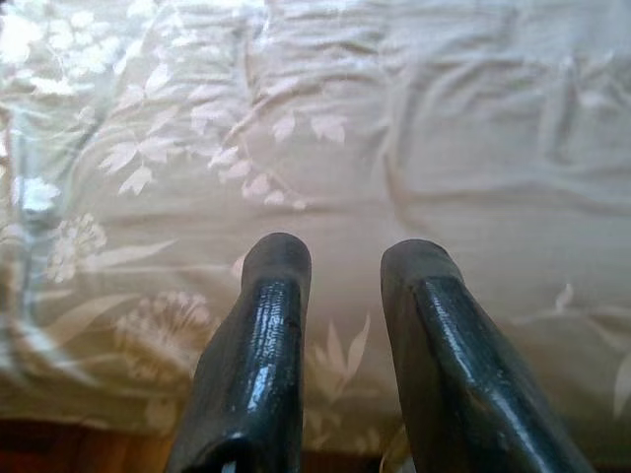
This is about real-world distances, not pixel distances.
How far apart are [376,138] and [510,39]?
0.639 feet

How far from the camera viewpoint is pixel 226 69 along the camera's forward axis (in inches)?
16.31

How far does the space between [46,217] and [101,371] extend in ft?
0.45

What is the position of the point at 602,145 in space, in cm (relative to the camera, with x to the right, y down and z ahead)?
(23.9, -7.7, 32.5)

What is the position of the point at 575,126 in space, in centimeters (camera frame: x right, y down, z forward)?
(22.4, -9.6, 33.7)

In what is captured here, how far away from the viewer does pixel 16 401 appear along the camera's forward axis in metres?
0.33

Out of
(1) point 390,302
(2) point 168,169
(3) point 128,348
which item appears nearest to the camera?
(1) point 390,302

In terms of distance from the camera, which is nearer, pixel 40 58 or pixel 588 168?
pixel 588 168

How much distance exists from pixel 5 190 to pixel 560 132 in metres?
0.48

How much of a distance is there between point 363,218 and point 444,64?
198 mm

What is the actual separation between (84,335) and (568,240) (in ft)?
1.20

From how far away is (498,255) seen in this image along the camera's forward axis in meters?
0.29

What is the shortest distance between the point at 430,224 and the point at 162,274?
0.21 metres

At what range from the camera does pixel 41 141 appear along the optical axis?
375 mm

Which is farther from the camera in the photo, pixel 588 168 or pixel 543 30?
pixel 543 30

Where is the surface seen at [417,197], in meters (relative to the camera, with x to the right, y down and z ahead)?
(0.081, -0.032, 0.317)

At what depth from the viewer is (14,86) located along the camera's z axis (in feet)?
1.37

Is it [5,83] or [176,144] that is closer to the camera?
[176,144]

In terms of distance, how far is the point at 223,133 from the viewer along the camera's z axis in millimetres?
368

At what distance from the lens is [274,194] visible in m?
0.33

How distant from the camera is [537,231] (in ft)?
0.96

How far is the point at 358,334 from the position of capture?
0.907 feet

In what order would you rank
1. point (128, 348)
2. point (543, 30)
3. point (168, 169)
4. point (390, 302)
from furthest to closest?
point (543, 30) > point (168, 169) > point (128, 348) > point (390, 302)
